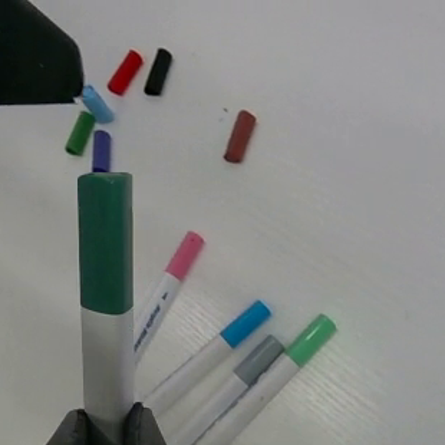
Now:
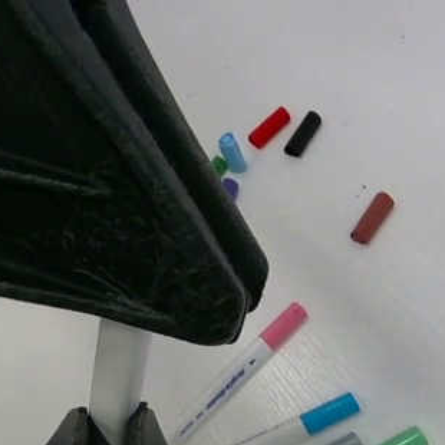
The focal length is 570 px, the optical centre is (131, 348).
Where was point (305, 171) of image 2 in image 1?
[168, 107]
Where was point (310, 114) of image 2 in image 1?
[160, 51]
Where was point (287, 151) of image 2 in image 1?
[147, 92]
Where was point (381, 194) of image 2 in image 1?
[242, 113]
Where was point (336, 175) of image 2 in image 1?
[198, 105]
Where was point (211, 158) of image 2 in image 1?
[77, 117]
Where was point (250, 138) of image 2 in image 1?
[110, 87]
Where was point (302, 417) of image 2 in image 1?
[222, 334]
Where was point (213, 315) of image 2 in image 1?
moved
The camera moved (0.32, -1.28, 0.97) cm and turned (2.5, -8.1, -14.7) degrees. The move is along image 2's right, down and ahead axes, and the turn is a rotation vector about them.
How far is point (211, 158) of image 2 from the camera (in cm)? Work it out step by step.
Match in image 1: (77, 117)
Lens distortion: small
With the camera's turn undone = (77, 117) rotated by (-2.5, 8.1, 14.7) degrees = (214, 149)
Disparity in y = 149 − 158 = -9 px, too small to triangulate
Depth ≈ 41.1 cm
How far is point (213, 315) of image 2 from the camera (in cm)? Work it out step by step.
Match in image 1: it moved, so can't triangulate
Depth ≈ 10.9 cm
